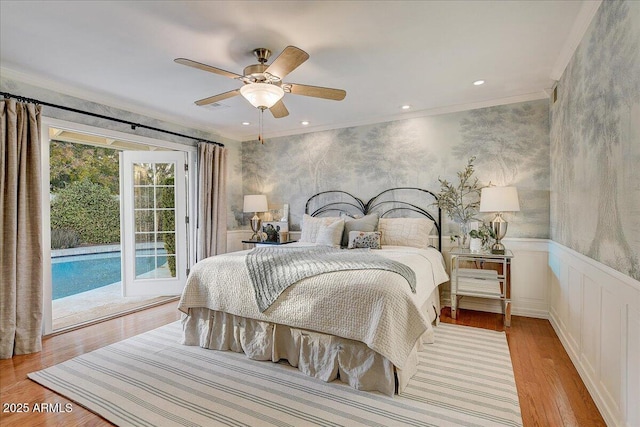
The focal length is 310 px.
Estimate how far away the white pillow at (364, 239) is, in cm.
365.4
